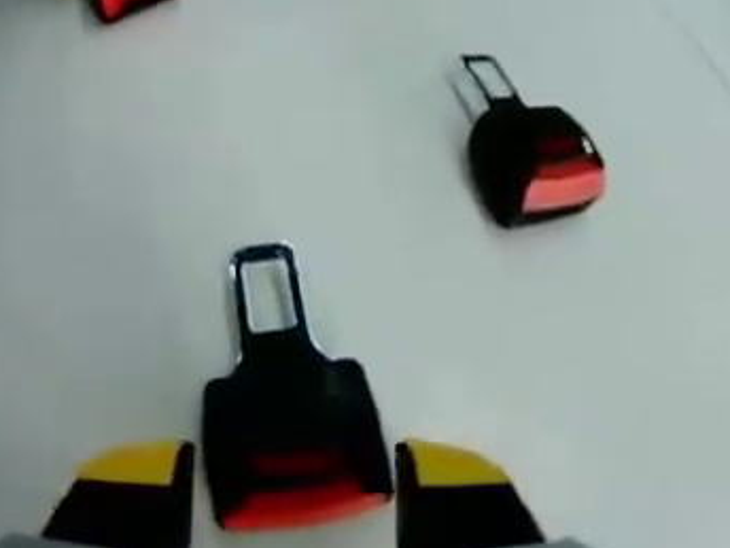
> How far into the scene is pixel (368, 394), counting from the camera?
12.4 cm
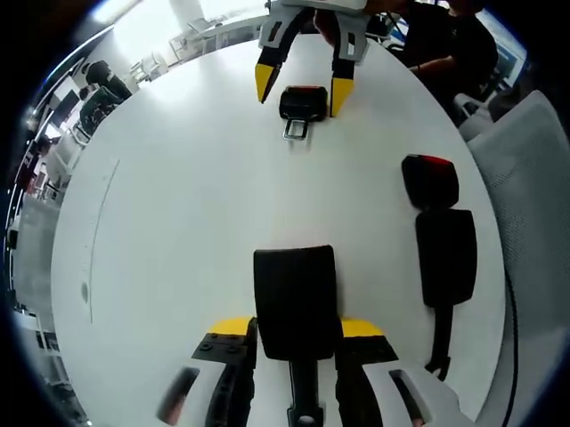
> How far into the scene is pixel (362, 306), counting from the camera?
12.4 cm
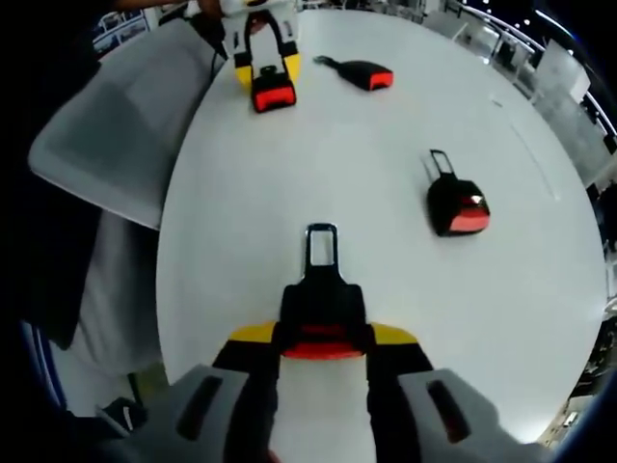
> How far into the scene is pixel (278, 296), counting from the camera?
13.3 cm
